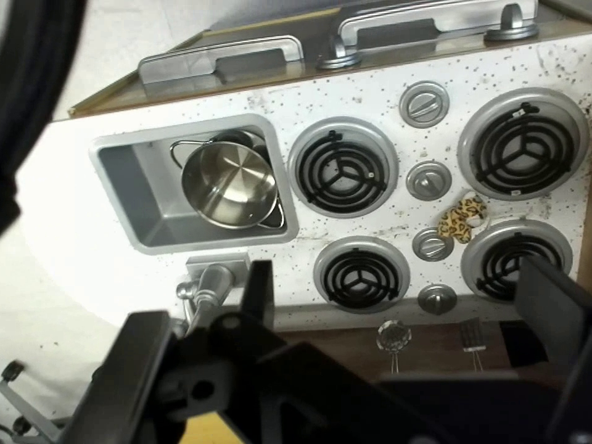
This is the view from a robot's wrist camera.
### What depth would a depth sensor at the camera report for the point at (99,341)? No need to be exact. Tell me briefly.
1691 millimeters from the camera.

### Work out how far the point at (211,18) is from the camera's viewpoint. No need to be exact. Tell me briefly.
Depth: 1037 millimeters.

### does the camera sit more than 300 millimeters from the point at (459,335)
Yes or no?
Yes

